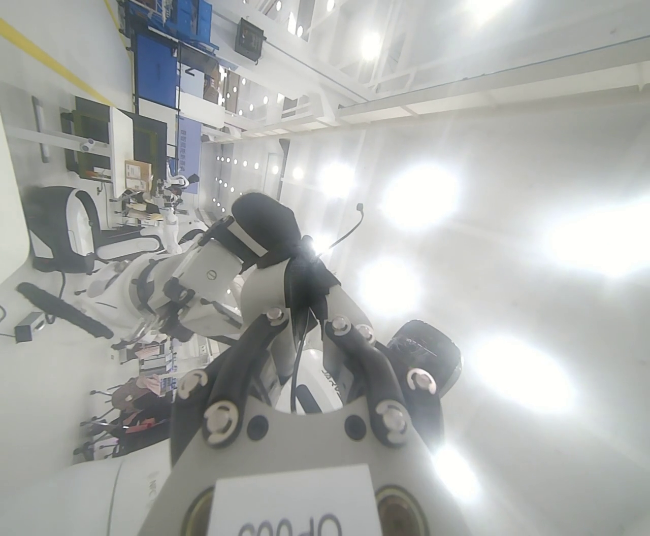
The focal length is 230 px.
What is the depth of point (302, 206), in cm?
605.5
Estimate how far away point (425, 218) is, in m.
3.962
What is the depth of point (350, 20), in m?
4.534
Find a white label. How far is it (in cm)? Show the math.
Position in the image: (332, 501)
Edge pixels: (213, 500), (375, 500)
Size in the image = 375 - 213 = 162 px
True size ~ 3.5 cm
Distance from the camera = focal length * true size / size in the image = 230 * 3.5 / 162 = 5.0 cm
